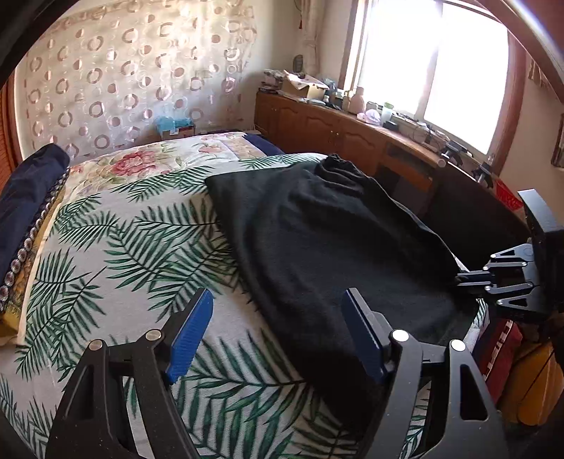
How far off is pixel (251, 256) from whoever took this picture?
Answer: Pixel (251, 256) sits about 20.5 cm away.
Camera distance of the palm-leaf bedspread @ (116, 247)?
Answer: Maybe 19.8 cm.
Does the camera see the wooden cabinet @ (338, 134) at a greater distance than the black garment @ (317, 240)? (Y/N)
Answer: Y
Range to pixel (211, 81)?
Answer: Close to 149.3 cm.
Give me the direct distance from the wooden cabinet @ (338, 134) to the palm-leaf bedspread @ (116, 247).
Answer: Close to 145.7 cm.
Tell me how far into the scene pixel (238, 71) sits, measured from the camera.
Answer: Close to 154.9 cm.
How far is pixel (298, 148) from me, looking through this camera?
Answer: The camera is 167.4 cm from pixel (298, 148).
